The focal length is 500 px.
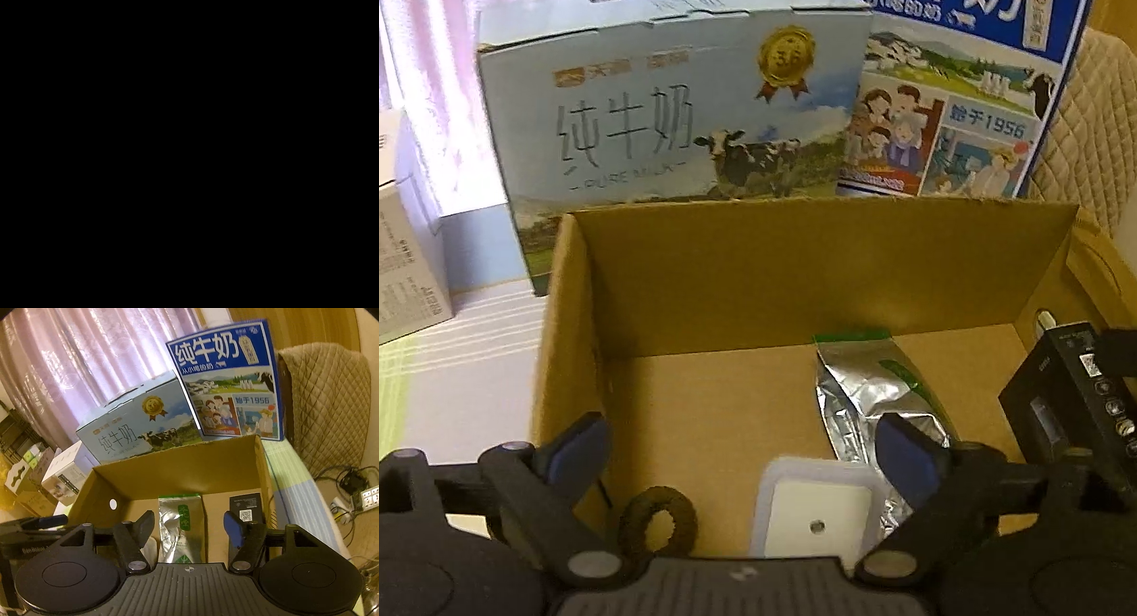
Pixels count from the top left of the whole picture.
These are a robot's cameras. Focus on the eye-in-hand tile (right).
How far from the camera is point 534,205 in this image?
303 millimetres

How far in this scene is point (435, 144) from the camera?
1.056 meters

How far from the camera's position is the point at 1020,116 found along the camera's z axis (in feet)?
1.275

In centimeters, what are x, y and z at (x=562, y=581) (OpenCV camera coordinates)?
(-2.6, 3.7, 5.7)

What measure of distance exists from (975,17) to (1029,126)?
11.6 cm

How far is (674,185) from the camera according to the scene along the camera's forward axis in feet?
1.142

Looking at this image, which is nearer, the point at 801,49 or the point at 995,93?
the point at 801,49

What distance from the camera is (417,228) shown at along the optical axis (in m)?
0.286

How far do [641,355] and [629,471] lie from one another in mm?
84

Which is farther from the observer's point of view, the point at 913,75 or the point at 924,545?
the point at 913,75

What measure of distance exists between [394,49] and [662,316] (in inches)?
43.82

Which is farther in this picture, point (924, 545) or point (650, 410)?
point (650, 410)

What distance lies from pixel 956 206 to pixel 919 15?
195 mm

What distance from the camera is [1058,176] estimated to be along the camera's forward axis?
0.574 meters

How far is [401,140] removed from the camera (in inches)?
11.06

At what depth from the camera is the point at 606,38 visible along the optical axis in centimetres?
24.8

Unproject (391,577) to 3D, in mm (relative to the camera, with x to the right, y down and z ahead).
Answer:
(-48, 36, 47)
